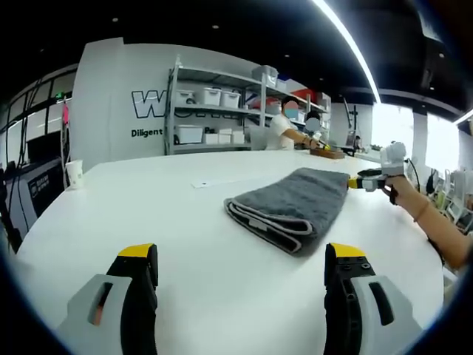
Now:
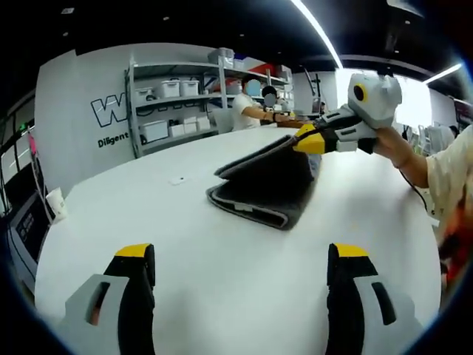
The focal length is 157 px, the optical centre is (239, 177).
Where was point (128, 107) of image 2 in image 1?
[167, 105]
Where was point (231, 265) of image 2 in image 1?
[230, 279]
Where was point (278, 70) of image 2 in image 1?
[319, 97]
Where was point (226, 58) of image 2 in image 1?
[269, 77]
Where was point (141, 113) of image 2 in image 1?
[179, 114]
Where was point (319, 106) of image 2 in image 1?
[353, 140]
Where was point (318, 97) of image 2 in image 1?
[354, 130]
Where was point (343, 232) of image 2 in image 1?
hidden
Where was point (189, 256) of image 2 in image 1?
[190, 259]
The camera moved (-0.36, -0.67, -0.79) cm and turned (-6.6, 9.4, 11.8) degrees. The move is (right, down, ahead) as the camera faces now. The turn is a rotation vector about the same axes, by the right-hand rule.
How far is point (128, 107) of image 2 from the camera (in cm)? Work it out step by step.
Same point in image 1: (167, 105)
Lens distortion: too large to triangulate
Depth by eye ≈ 180.9 cm
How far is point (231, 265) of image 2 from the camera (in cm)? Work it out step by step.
Same point in image 1: (230, 279)
Lens distortion: too large to triangulate
Depth by eye ≈ 15.4 cm
